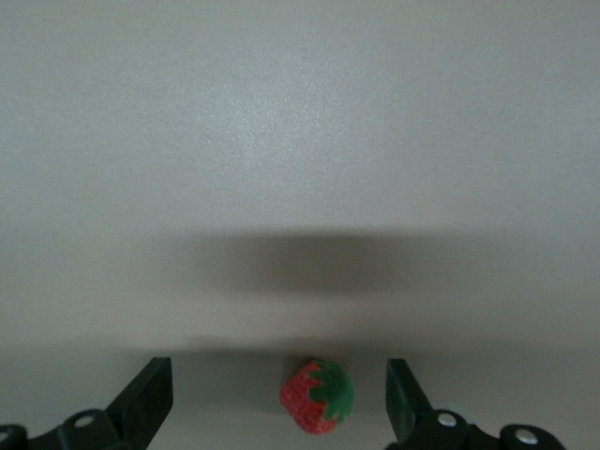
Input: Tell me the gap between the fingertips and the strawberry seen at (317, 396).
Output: 24 mm
